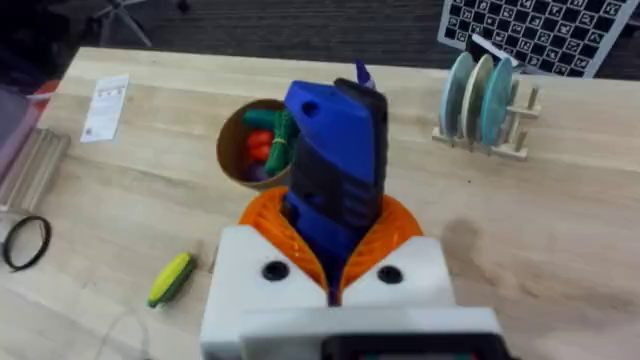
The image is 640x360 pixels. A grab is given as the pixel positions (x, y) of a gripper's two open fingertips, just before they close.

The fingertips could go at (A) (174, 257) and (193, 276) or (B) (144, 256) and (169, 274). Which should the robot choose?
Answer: A

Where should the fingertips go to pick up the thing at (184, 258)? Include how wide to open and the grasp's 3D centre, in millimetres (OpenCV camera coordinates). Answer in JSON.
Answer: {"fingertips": [[172, 255], [196, 277]], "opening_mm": 62, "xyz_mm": [-224, 146, 583]}

